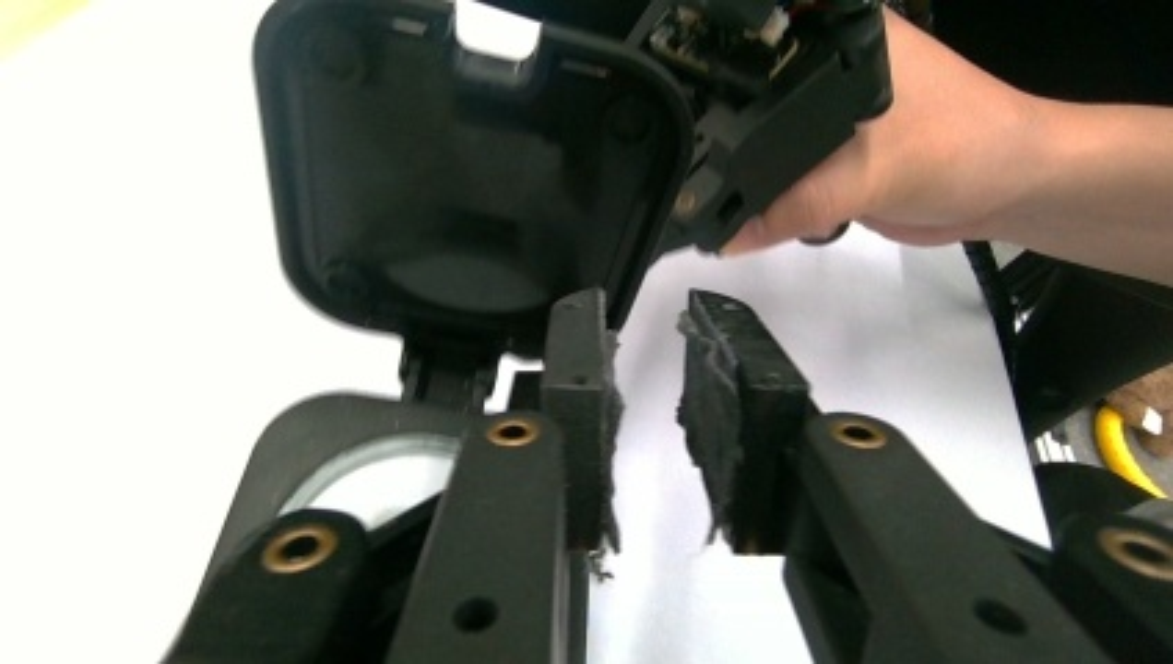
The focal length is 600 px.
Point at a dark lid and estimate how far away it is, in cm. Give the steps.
Location: (474, 172)
Opposite edges: (267, 137), (662, 222)
Size in pixels = sqrt((662 - 267)^2 + (222 - 137)^2) = 404 px
Real size: about 7.3 cm
Depth = focal length * real size / size in pixels = 600 * 7.3 / 404 = 10.8 cm
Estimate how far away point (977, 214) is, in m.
0.19
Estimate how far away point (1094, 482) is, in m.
0.34
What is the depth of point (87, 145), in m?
0.26
